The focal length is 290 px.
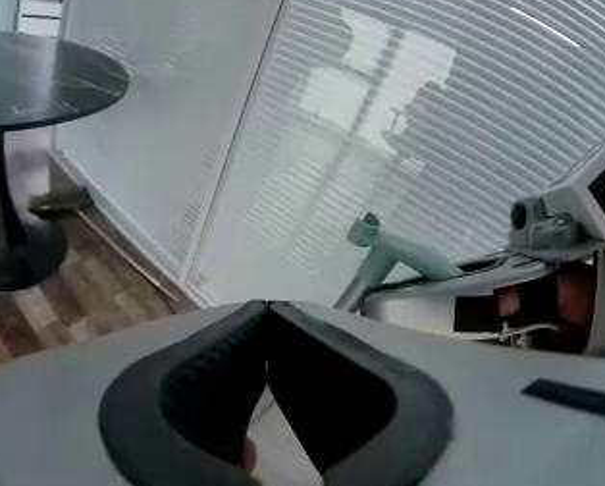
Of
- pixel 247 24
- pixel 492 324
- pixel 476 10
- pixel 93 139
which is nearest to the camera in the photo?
pixel 492 324

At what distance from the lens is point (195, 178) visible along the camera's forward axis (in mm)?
880

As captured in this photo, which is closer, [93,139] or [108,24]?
[108,24]

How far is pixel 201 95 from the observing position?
2.410 feet

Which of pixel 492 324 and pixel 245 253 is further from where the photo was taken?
pixel 245 253

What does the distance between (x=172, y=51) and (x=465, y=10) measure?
80.6cm

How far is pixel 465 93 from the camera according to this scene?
531mm

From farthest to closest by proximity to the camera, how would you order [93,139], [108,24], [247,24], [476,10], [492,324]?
[93,139]
[108,24]
[247,24]
[476,10]
[492,324]

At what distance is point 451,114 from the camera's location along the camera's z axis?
56.2 cm

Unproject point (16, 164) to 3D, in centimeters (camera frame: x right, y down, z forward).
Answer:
(-144.7, -30.2, 103.7)

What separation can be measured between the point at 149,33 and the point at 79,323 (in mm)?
998

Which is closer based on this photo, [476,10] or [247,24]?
[476,10]

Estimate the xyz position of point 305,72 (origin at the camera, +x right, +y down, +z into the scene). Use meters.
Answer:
(0.016, -0.406, 0.620)

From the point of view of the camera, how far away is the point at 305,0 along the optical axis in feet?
1.748

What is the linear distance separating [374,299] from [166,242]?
1071 millimetres

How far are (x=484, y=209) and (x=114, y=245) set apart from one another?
127.6 cm

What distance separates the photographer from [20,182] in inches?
39.25

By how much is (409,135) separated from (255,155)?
408 mm

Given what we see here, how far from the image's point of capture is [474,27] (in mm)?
458

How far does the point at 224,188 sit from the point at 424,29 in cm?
68.7

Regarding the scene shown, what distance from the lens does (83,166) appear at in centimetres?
113.9

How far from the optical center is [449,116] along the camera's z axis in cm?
56.5

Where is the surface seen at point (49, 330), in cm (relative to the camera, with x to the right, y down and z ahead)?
(-77.6, 33.2, 74.9)
